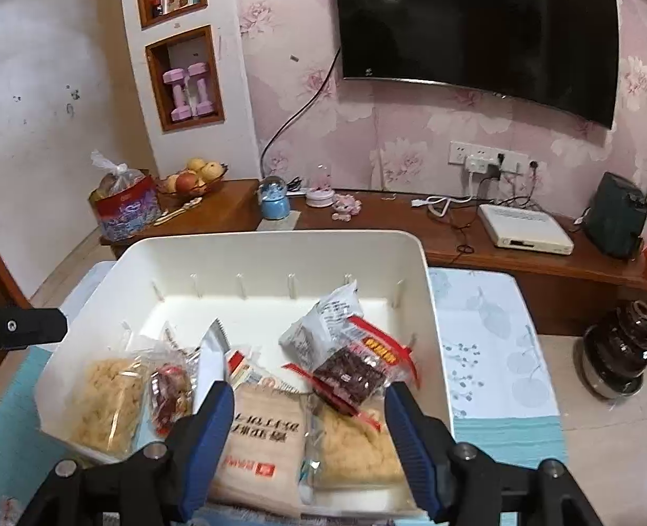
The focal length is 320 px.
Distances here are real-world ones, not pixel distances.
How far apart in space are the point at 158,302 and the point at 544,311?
1219 mm

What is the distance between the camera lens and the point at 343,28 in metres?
0.858

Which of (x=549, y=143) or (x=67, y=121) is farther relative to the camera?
(x=67, y=121)

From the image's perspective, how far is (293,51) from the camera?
0.979m

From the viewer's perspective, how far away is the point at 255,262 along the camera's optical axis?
337mm

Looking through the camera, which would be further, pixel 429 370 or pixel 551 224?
pixel 551 224

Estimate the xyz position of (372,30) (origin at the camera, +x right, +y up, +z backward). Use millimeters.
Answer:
(166, 774, -849)

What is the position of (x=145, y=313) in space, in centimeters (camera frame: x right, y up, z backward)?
(-21.3, -5.6, -34.2)

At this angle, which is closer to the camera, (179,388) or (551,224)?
(179,388)

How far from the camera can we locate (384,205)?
3.848ft

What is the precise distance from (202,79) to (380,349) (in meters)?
1.215

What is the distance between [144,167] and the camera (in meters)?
2.401

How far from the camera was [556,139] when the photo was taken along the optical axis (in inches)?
37.99

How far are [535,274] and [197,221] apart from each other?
3.591 feet

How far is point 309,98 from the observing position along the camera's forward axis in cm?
108.5

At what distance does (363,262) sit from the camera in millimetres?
323

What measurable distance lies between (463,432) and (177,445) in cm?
23.7

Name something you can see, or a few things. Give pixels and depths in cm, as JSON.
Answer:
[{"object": "red-edged date packet", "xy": [355, 367], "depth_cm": 21.4}, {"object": "white bin", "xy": [276, 257], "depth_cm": 33.2}]
